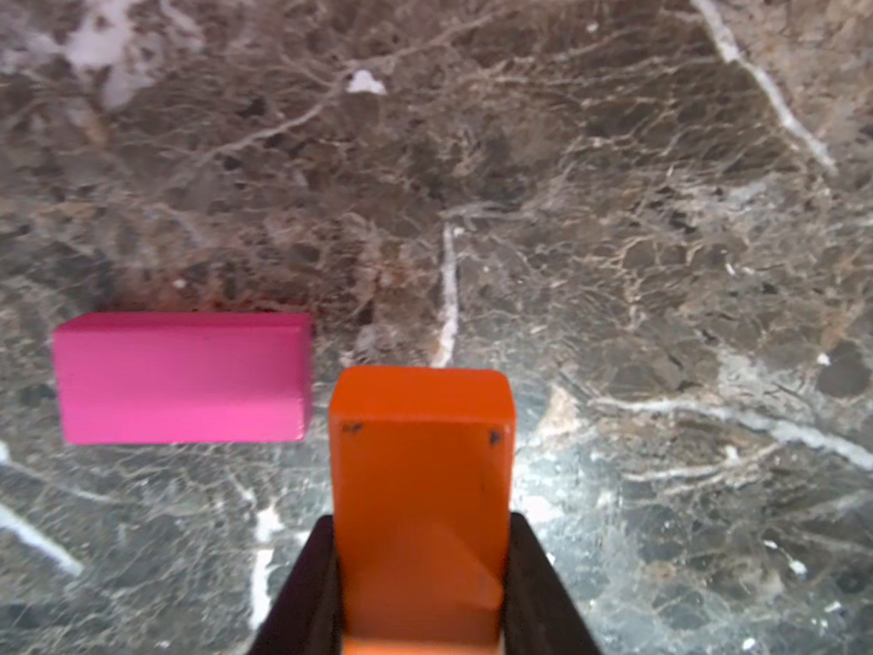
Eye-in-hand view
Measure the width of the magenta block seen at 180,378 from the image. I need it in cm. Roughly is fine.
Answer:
3 cm
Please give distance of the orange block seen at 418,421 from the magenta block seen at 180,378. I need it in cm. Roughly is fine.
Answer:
7 cm
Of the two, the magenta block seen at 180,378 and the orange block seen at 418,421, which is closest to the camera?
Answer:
the orange block
